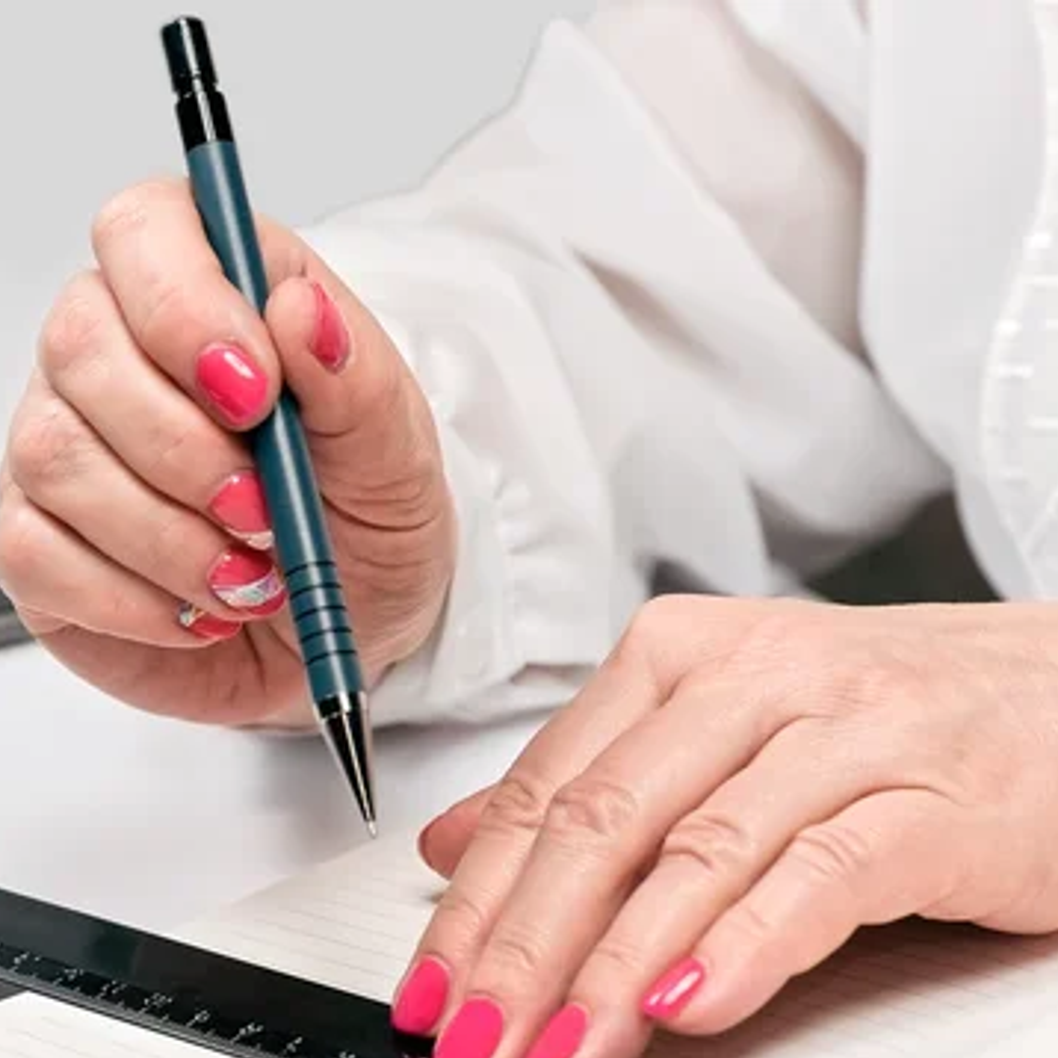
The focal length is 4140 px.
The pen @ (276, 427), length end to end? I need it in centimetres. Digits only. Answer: 13.8
